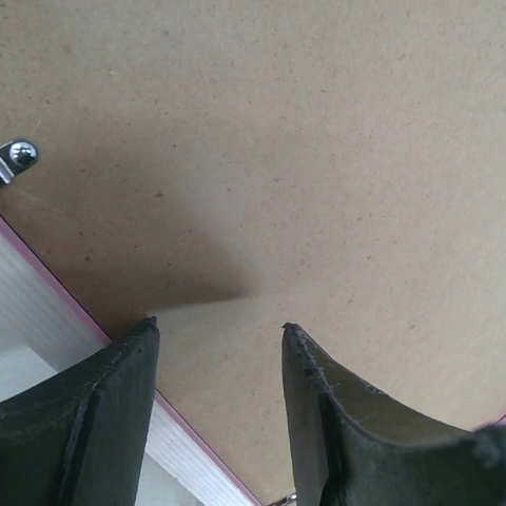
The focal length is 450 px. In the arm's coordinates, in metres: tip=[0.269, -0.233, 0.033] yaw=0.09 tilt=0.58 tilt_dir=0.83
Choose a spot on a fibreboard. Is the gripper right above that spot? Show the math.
Fibreboard: pixel (337, 159)
Spot straight below the gripper: (198, 304)
Gap right in the image ≈ 0.053 m
Gap up in the image ≈ 0.048 m
Image right, in the arm's axes = (cos(yaw), sin(yaw)) = (cos(0.09), sin(0.09)) = (0.996, 0.090)
Image up, in the arm's axes = (-sin(yaw), cos(yaw)) = (-0.090, 0.996)
Move = gap right · image right + gap up · image up = 0.053 · (0.996, 0.090) + 0.048 · (-0.090, 0.996) = (0.048, 0.053) m
New position = tip + move = (0.269, -0.233) + (0.048, 0.053) = (0.317, -0.180) m
Distance to move = √(0.048² + 0.053²) = 0.072 m
Lined up (within 0.02 m)? 0.072 ≥ 0.02, so no
